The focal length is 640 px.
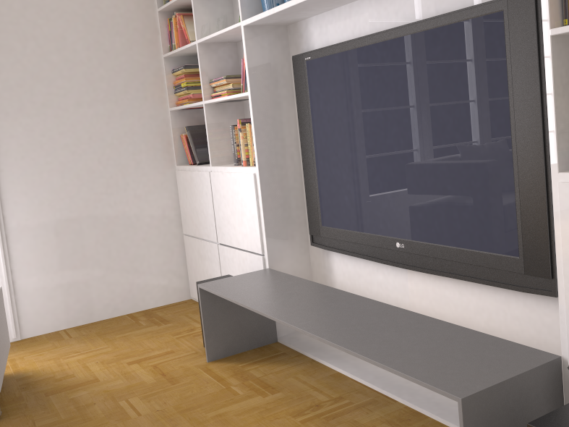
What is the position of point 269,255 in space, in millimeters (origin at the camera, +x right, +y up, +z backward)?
(-86, -243, -3710)

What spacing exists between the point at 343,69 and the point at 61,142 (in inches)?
87.5

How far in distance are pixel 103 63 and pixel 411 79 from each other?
8.52 feet

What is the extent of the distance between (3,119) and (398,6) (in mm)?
2739

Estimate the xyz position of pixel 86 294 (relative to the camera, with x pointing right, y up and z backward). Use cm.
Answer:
(-138, -56, -457)

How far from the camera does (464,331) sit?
2322 millimetres

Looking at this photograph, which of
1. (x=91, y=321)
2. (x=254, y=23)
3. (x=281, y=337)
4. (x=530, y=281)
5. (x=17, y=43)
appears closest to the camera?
(x=530, y=281)

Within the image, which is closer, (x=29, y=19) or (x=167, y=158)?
(x=29, y=19)

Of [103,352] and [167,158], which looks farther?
[167,158]

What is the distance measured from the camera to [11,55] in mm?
4221

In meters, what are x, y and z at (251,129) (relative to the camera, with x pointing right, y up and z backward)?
(-0.19, 0.50, -3.77)

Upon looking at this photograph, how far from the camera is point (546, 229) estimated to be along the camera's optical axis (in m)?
2.21

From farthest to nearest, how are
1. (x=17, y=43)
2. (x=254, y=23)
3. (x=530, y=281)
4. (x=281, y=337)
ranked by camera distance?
1. (x=17, y=43)
2. (x=281, y=337)
3. (x=254, y=23)
4. (x=530, y=281)

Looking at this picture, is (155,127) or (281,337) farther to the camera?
(155,127)

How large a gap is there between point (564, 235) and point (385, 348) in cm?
72

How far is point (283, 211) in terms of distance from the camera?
3.73m

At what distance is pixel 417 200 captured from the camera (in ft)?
9.14

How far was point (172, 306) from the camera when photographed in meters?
4.79

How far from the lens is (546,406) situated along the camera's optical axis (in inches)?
77.8

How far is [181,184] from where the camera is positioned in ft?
15.5

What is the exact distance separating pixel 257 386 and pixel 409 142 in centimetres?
139

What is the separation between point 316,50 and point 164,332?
6.74 ft

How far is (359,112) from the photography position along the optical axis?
3054mm
